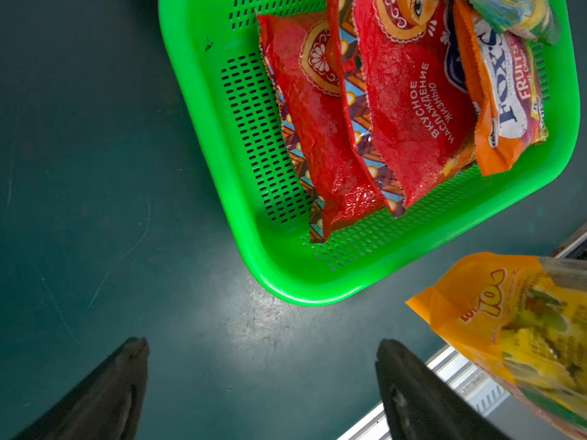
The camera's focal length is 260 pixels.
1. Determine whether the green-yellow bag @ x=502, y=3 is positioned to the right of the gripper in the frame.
Yes.
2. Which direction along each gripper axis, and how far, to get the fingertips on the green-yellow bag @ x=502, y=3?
Right by 15.7 centimetres, then up by 12.2 centimetres, then forward by 14.8 centimetres.
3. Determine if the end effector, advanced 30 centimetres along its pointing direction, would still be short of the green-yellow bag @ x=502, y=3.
No.
